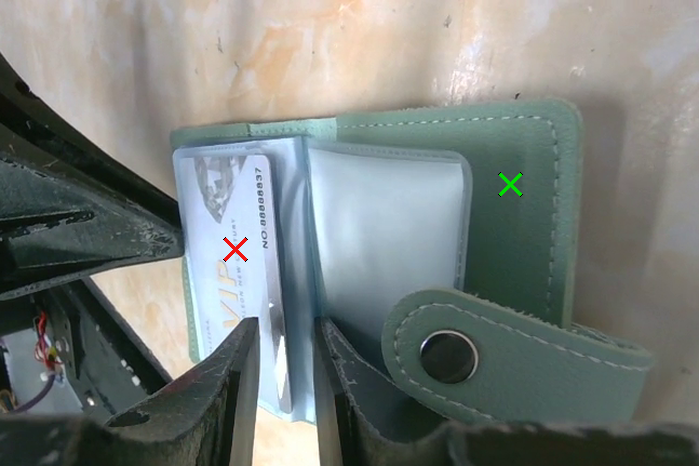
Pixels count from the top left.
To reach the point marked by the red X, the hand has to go left.
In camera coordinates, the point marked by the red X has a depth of 158 mm.
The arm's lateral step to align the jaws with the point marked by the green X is 46 mm to the right.
